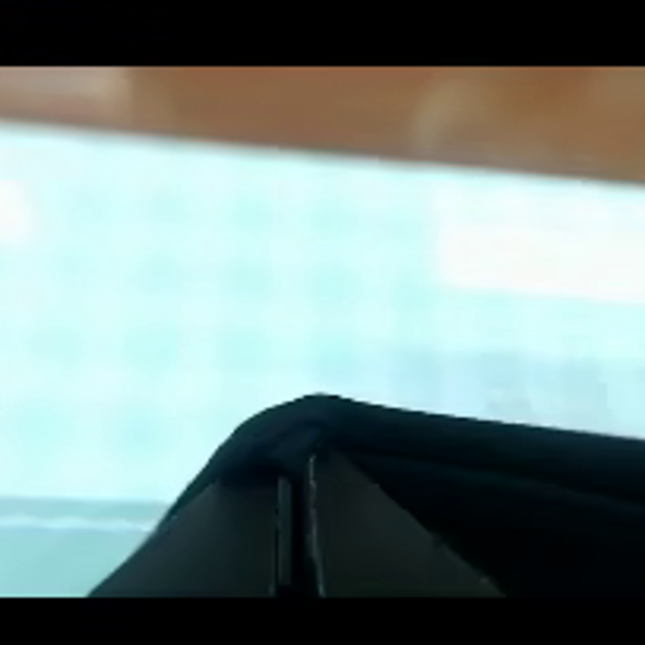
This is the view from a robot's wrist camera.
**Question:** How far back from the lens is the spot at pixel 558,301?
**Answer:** Depth: 72.0 centimetres.

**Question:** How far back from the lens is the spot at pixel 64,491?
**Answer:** Depth: 55.4 centimetres.

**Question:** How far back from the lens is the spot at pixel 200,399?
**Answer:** Depth: 60.7 centimetres.

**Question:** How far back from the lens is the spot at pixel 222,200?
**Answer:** Depth: 70.1 centimetres.

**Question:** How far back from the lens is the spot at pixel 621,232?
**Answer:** Depth: 76.9 centimetres.

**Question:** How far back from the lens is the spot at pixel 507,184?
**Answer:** Depth: 77.0 centimetres.

